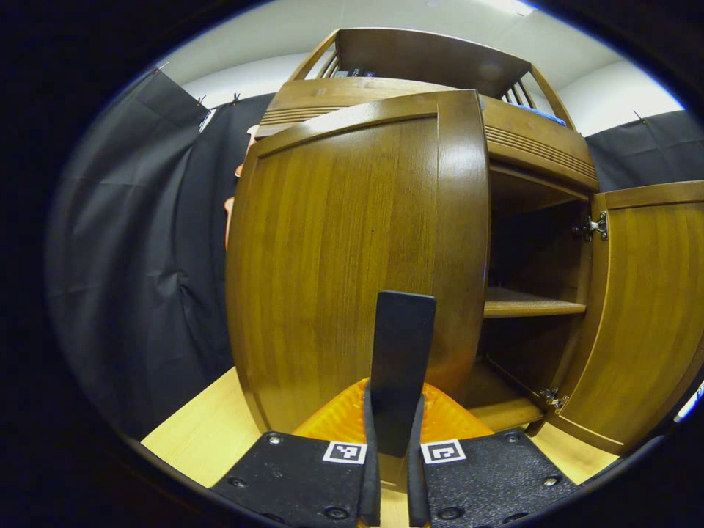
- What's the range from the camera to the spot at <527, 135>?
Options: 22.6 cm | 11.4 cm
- 22.6 cm
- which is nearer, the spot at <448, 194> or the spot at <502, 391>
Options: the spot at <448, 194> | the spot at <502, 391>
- the spot at <448, 194>
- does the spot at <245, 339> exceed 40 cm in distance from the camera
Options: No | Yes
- No
